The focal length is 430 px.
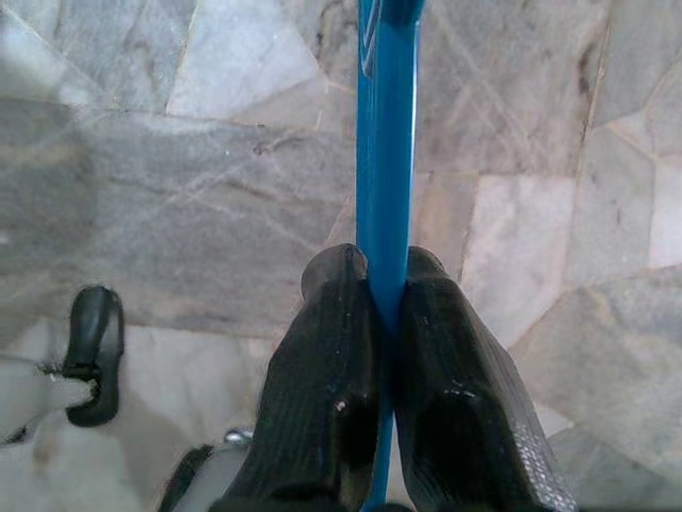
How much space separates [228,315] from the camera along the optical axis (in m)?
0.639

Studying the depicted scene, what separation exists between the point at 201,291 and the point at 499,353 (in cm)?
61.8

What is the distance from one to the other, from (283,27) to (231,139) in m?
0.191

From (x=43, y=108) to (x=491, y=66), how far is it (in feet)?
2.228

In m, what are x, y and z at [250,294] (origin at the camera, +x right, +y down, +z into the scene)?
(-0.132, 0.062, 0.641)

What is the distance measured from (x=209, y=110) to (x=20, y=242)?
334mm

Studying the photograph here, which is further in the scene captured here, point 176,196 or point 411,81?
point 176,196

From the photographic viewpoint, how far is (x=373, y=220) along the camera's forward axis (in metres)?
0.072

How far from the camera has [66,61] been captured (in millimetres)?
637

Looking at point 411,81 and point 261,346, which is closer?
point 411,81

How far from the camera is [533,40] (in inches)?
26.78

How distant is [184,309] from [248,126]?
0.288 meters

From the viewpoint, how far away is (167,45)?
64.6cm

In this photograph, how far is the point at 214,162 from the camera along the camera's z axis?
643mm

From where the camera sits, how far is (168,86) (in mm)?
643

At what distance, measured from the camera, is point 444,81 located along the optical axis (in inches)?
26.34

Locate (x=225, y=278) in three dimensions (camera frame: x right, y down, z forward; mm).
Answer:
(-169, 38, 639)

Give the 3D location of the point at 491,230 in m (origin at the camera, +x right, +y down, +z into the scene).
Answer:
(0.236, -0.034, 0.674)

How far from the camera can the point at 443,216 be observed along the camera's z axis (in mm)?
667

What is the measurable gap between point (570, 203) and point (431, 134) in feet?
0.813

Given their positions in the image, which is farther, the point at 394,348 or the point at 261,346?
the point at 261,346
